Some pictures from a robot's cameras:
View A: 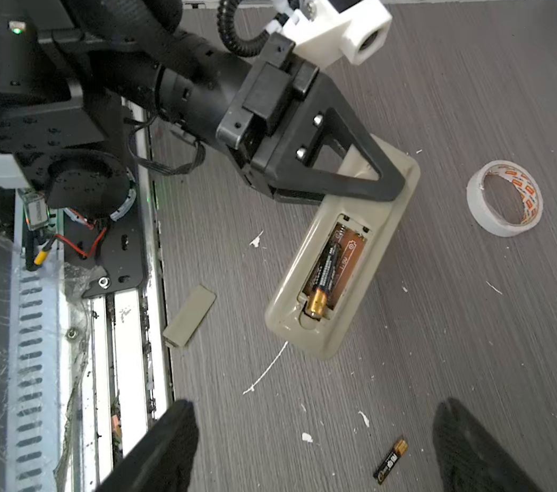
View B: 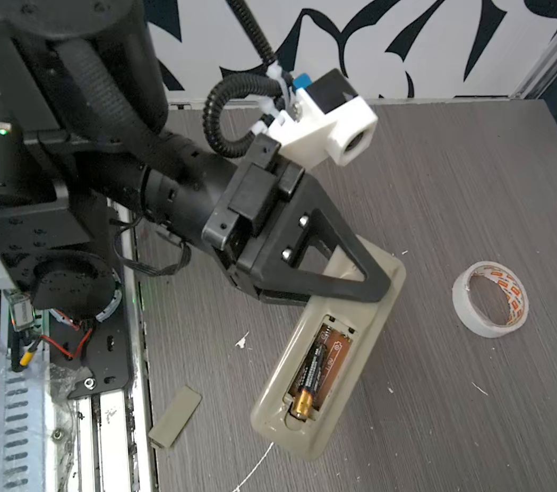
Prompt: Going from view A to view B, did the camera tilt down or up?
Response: up

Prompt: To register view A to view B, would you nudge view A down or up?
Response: down

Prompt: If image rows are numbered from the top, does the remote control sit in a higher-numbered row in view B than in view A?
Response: yes

